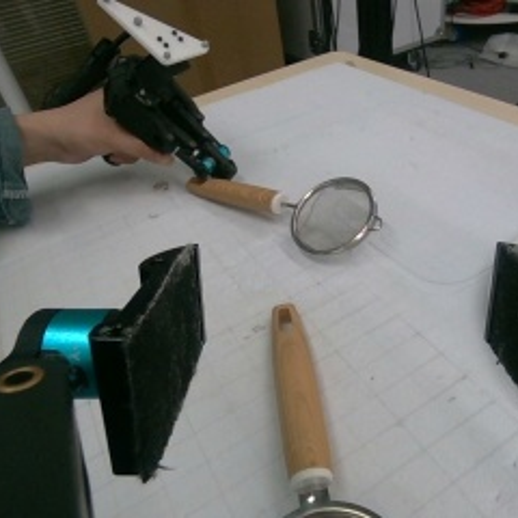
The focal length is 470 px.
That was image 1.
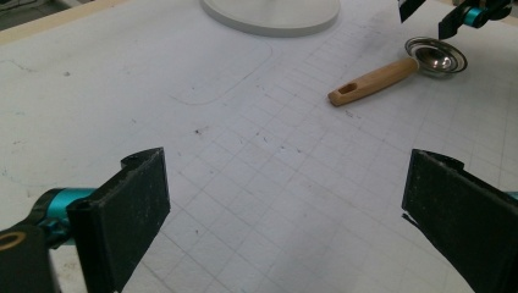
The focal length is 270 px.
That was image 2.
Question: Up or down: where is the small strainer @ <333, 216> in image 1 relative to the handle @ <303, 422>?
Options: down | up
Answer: up

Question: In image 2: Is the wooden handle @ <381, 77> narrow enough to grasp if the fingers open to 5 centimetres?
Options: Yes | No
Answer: Yes

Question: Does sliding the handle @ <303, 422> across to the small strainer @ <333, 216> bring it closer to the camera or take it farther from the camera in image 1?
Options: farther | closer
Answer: farther

